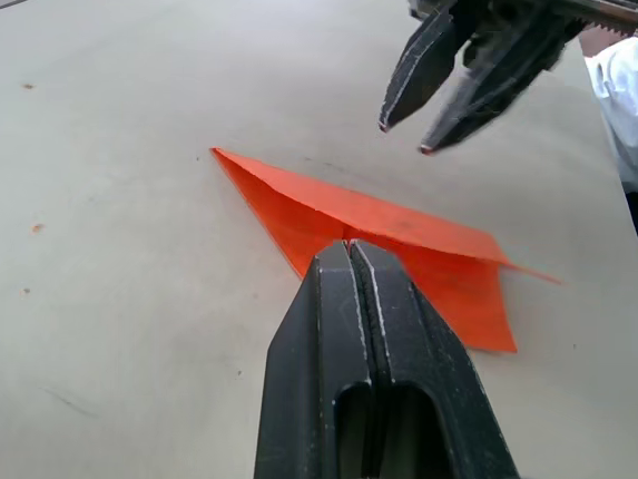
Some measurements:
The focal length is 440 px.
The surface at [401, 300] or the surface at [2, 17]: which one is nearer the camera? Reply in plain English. Of the surface at [401, 300] and the surface at [2, 17], the shallower in depth is the surface at [401, 300].
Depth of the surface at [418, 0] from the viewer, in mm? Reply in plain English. From where the picture was taken, the surface at [418, 0] is about 214 millimetres away.
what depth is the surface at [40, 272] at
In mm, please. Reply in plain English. The surface at [40, 272] has a depth from the camera of 158 millimetres.
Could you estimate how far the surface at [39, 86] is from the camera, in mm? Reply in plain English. From the viewpoint of this photo, the surface at [39, 86] is 227 millimetres away.
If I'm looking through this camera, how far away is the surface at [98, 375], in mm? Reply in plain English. The surface at [98, 375] lies at roughly 139 millimetres from the camera.
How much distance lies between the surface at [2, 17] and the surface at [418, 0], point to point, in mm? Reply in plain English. Taking depth into account, the surface at [2, 17] and the surface at [418, 0] are 252 millimetres apart.
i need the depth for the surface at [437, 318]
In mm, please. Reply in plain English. The surface at [437, 318] is at a depth of 70 millimetres.
